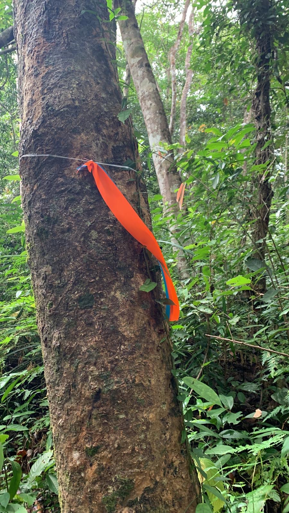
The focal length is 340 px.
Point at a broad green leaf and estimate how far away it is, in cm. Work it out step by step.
Pixel: (15, 479)
Endpoints: (10, 500), (16, 461)
Apparent size = sqrt((16 - 10)**2 + (500 - 461)**2) = 39 px
True size ~ 9.9 cm
Depth = focal length * true size / apparent size = 340 * 9.9 / 39 = 86.3 cm
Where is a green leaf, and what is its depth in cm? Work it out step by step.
Pixel: (202, 390)
Endpoints: (183, 377), (221, 404)
Apparent size = sqrt((221 - 183)**2 + (404 - 377)**2) = 47 px
True size ~ 10.9 cm
Depth = focal length * true size / apparent size = 340 * 10.9 / 47 = 78.9 cm
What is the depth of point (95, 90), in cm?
95.3
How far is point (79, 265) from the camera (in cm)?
83.3
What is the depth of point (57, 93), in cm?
92.0
